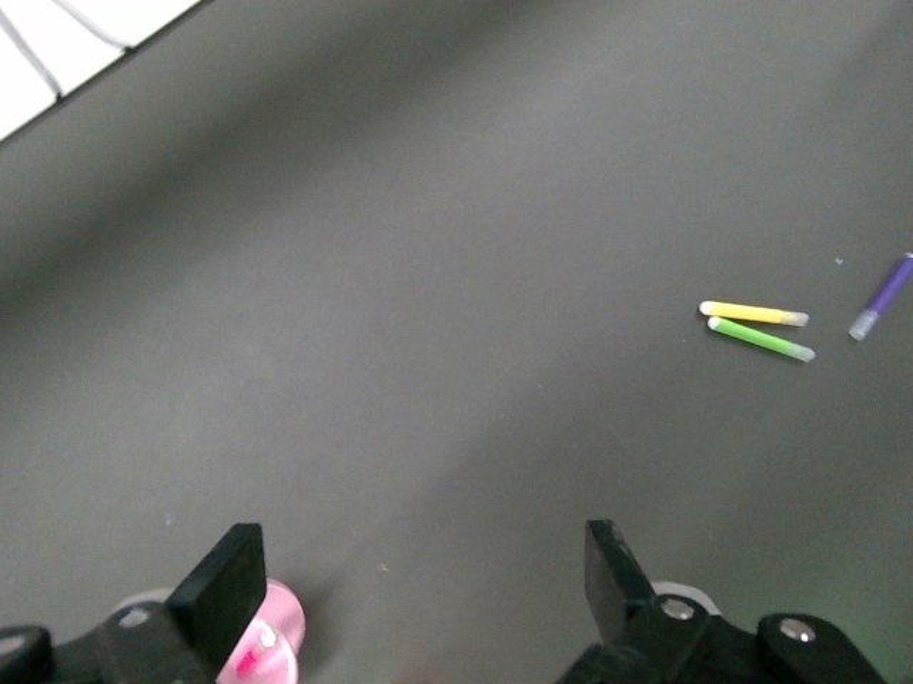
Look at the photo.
**Give the end-effector-frame move to the cup at <280, 626>, all three parts.**
left: 5.4 inches / down: 7.4 inches / forward: 10.5 inches

